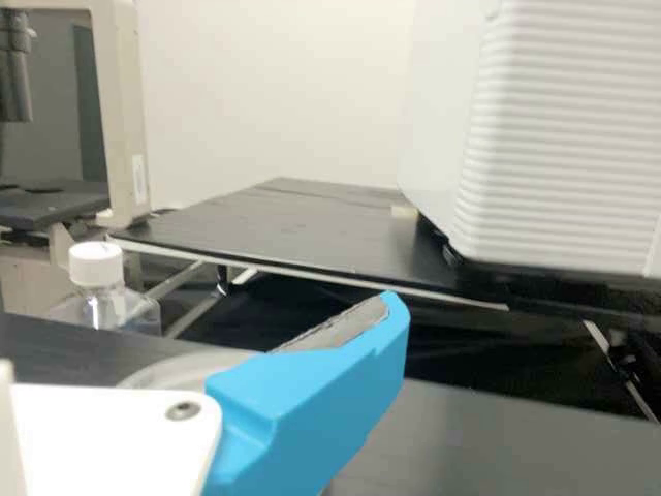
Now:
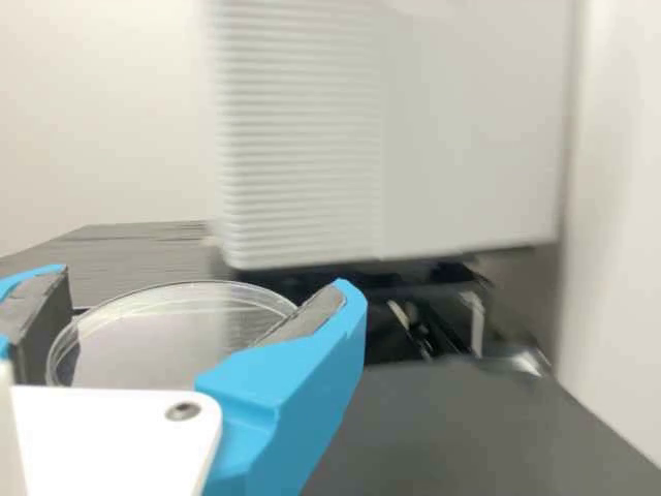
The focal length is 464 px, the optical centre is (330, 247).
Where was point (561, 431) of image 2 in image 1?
out of view
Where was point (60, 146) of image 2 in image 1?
[267, 99]
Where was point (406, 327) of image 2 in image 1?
[605, 350]
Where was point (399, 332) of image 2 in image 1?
[594, 354]
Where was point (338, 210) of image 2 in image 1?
[609, 209]
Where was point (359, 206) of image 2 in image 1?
[639, 208]
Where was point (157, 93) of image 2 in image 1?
[364, 54]
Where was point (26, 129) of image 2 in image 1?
[241, 80]
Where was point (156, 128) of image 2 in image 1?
[356, 90]
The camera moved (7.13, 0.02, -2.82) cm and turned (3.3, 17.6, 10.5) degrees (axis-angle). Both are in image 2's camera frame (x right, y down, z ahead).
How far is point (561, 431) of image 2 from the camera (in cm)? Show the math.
Match in image 1: out of view, so can't triangulate
Depth ≈ 23.6 cm
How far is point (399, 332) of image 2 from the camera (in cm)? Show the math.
Match in image 1: (594, 354)
Lens distortion: small
With the camera's turn undone = (594, 354) rotated by (-3.3, -17.6, -10.5) degrees = (447, 336)
Shift in x = 447 − 399 = 48 px
Pixels from centre = 447 − 330 = 117 px
Depth = (focal length × move right − pixels from centre × move ahead) / shift = (464 × 7.13 − 117 × (-2.82)) / 48 = (3308.32 − (-329.94)) / 48 = 3638.26 / 48 = 75.8 cm
